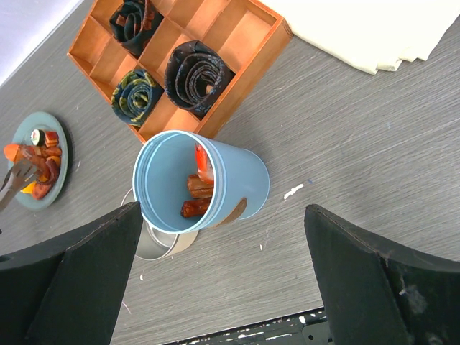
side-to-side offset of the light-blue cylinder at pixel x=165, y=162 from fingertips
About 6.9 cm left.
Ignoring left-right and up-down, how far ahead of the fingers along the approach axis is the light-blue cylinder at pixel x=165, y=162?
14.4 cm ahead.
